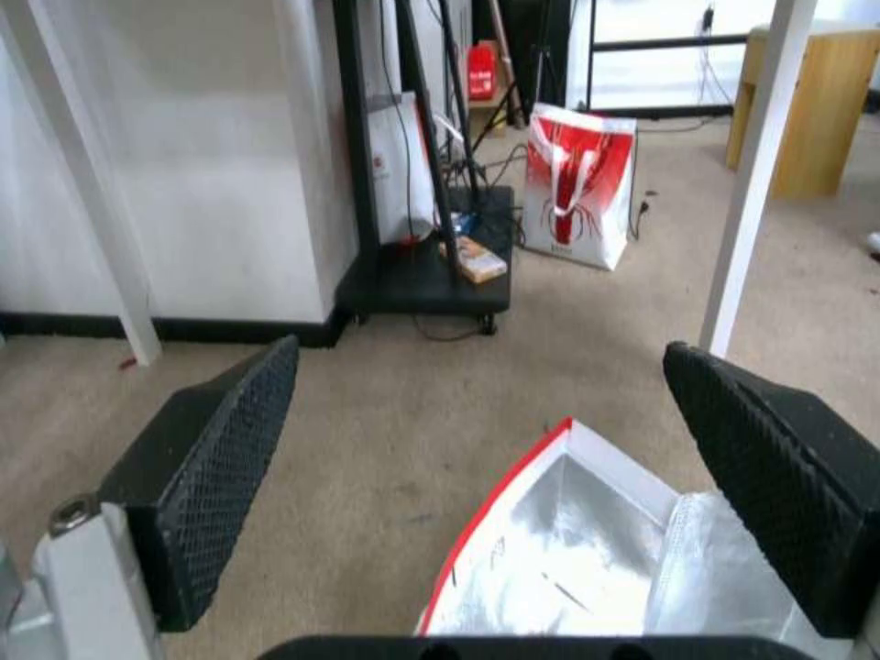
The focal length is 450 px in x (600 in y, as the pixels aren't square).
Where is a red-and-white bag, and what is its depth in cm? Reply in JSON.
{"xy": [578, 175], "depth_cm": 116.6}
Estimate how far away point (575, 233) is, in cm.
122.8
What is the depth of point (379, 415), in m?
0.858
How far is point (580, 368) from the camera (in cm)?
93.1
